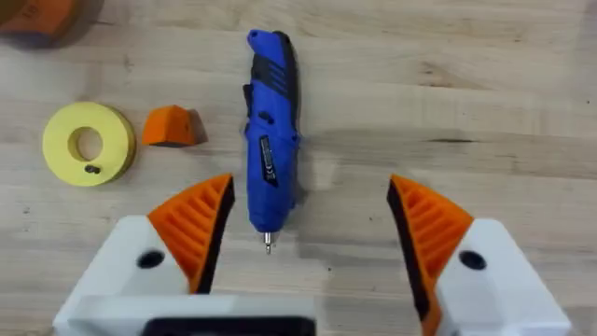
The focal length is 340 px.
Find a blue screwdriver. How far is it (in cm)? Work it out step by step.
Position in the image: (272, 135)
Opposite edges: (270, 31), (274, 232)
Size in the image = sqrt((274 - 270)^2 + (232 - 31)^2) = 201 px
Physical size: about 20.1 cm
Depth = focal length * physical size / size in the image = 340 * 20.1 / 201 = 34.0 cm
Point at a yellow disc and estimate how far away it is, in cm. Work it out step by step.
Position in the image: (79, 116)
Opposite edges: (43, 144), (134, 144)
Size in the image = 134 - 43 = 91 px
Physical size: about 9.4 cm
Depth = focal length * physical size / size in the image = 340 * 9.4 / 91 = 35.1 cm
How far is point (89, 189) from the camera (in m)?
0.37
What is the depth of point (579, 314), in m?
0.38
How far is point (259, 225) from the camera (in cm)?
33.9
